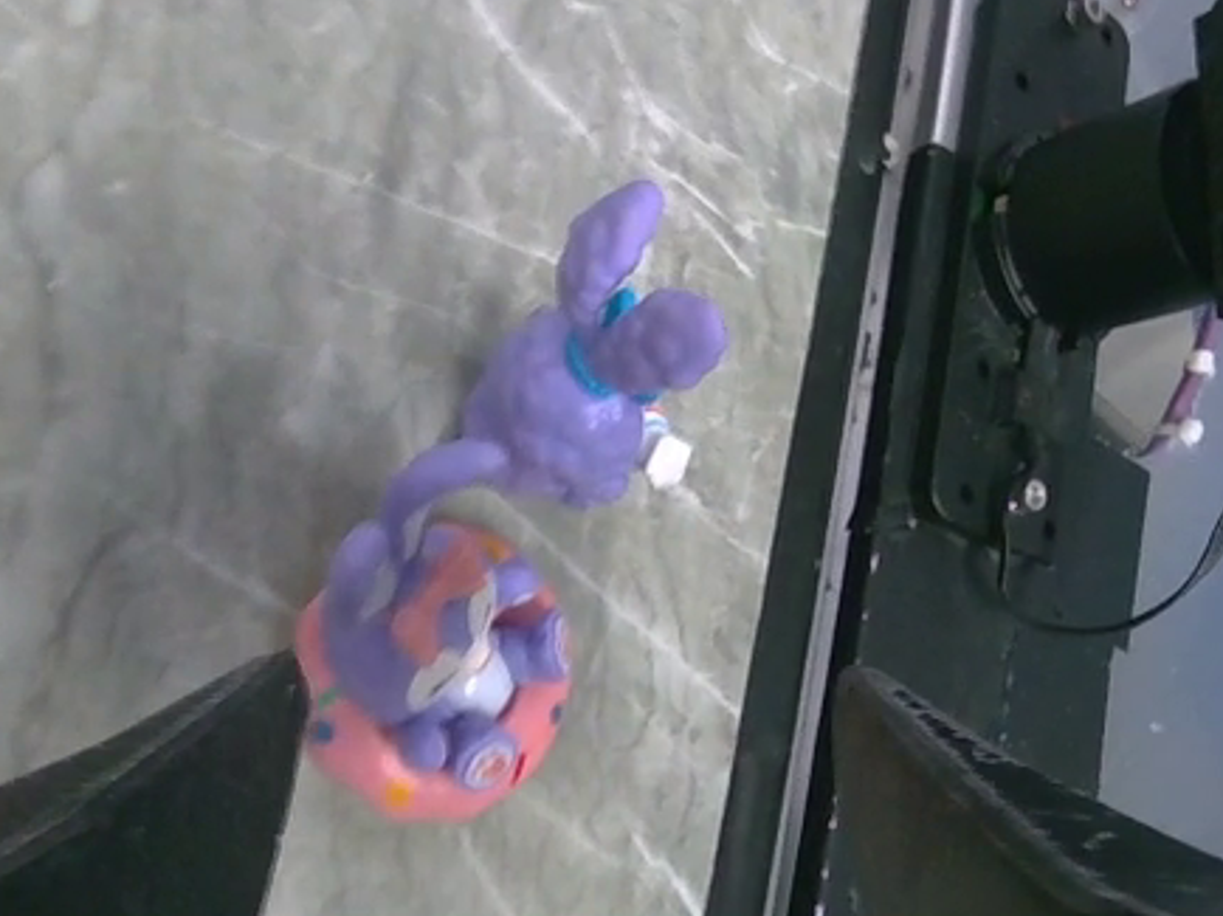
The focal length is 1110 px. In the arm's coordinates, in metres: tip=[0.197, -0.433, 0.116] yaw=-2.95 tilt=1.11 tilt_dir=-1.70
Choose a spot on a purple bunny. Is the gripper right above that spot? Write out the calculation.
Purple bunny: at (421, 652)
Going straight down, the gripper lands at: (411, 692)
Error right in the picture ≈ -0.001 m
Error up in the picture ≈ 0.007 m
Picture right, in the arm's axes = (cos(yaw), sin(yaw)) = (cos(-2.95), sin(-2.95)) = (-0.982, -0.190)
Picture up, in the arm's axes = (-sin(yaw), cos(yaw)) = (0.190, -0.982)
Move = error right × picture right + error up × picture up = -0.001 × (-0.982, -0.190) + 0.007 × (0.190, -0.982) = (0.002, -0.007) m
Goal = tip + move = (0.197, -0.433) + (0.002, -0.007) = (0.199, -0.440) m
Distance to move = √(0.002² + (-0.007)²) = 0.007 m
Lined up (within 0.02 m)? 0.007 < 0.02, so yes
